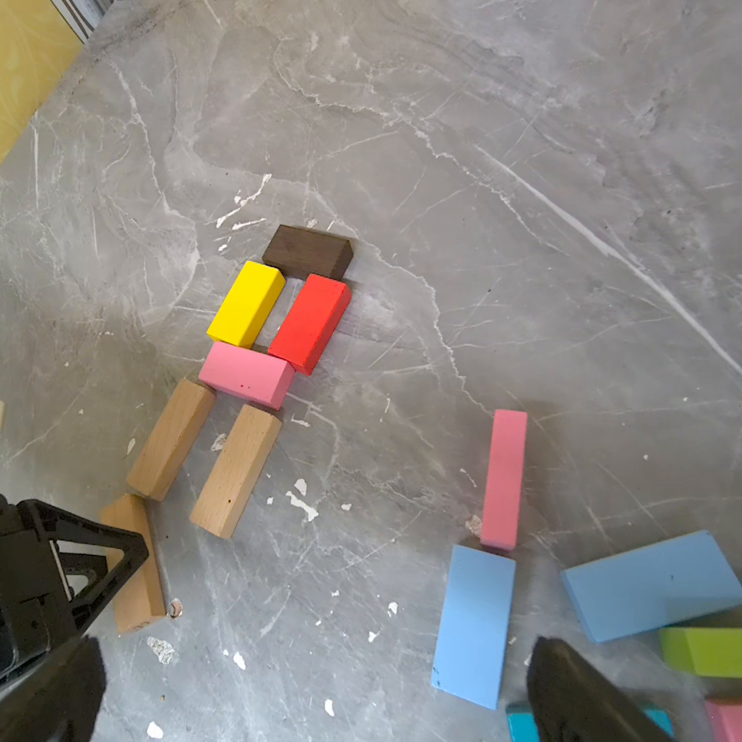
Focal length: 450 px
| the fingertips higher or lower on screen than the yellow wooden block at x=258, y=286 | Lower. |
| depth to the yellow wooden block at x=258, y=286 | 0.319 m. |
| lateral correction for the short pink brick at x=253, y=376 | Left. |
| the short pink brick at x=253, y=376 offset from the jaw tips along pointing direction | 0.208 m. |
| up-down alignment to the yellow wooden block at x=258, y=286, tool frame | Up by 0.014 m. |
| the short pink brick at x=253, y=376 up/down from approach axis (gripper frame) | Down by 0.028 m. |
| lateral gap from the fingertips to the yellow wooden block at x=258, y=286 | Left by 0.035 m. |
